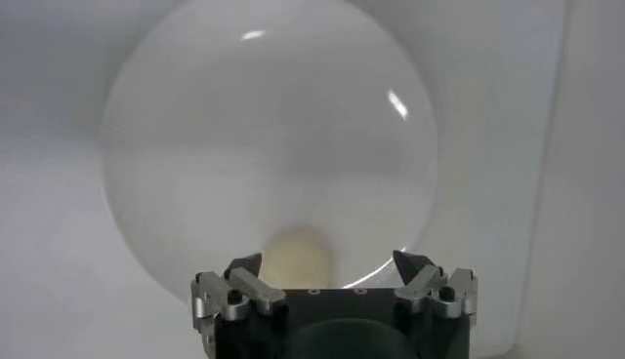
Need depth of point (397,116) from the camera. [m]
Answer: 0.331 m
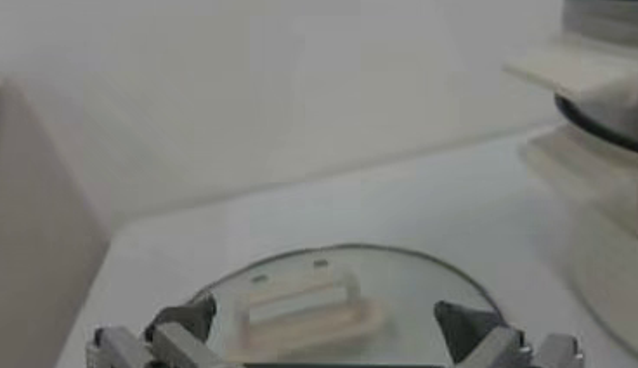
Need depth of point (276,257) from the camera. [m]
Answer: 0.534 m
